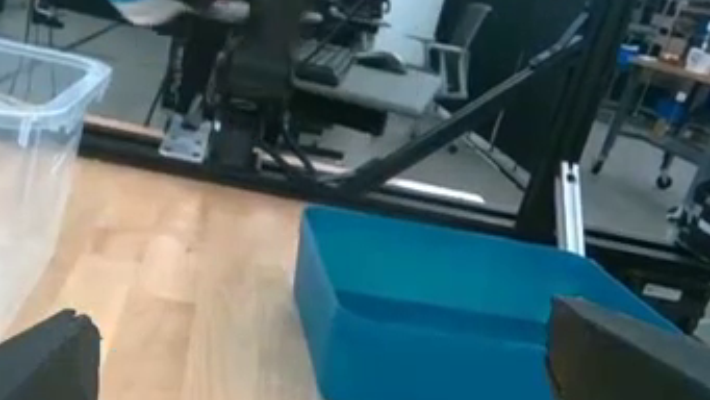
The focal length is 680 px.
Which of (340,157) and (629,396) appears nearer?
(629,396)

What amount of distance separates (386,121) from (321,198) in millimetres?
430

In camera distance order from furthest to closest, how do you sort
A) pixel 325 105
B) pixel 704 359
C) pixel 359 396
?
pixel 325 105 > pixel 359 396 > pixel 704 359

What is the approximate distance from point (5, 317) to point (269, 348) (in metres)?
0.171

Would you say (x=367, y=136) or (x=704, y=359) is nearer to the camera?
(x=704, y=359)

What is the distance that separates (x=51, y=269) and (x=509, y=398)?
1.059 feet

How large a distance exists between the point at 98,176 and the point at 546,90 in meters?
0.500

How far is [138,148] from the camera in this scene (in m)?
0.734

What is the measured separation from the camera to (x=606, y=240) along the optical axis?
879mm

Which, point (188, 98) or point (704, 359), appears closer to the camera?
point (704, 359)

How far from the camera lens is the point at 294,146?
0.819m

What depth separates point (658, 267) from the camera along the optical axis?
856mm

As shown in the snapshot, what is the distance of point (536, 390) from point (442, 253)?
0.174 metres

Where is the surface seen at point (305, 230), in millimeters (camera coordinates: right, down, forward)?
(-39, 22, 497)

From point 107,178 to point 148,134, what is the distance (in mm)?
130

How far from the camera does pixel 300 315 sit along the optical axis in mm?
503

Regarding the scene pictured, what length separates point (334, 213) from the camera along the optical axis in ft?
1.774

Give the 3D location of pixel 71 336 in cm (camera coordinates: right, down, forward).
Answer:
(-3.9, 1.9, 8.8)

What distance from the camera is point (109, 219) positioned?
571 mm

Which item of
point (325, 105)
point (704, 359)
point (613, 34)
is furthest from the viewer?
point (325, 105)

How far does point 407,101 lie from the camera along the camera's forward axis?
1209 millimetres

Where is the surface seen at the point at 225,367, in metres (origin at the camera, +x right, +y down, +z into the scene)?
(-0.082, 0.105, 0.417)

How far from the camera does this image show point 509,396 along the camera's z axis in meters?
0.422
